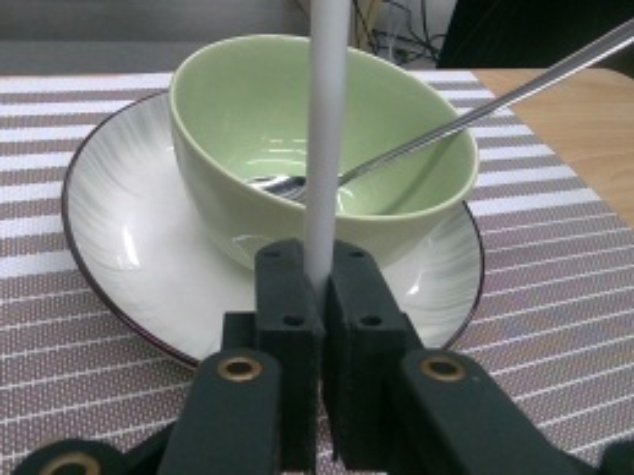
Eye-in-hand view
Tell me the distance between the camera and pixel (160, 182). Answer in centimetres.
about 24.9 cm

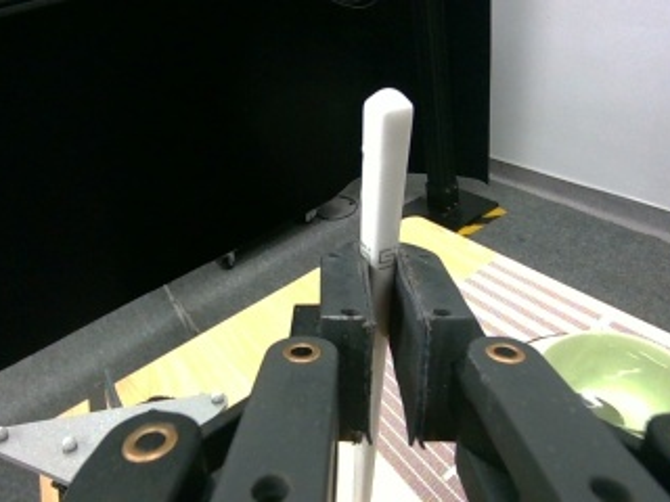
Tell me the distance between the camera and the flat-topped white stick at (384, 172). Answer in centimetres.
about 8.7 cm

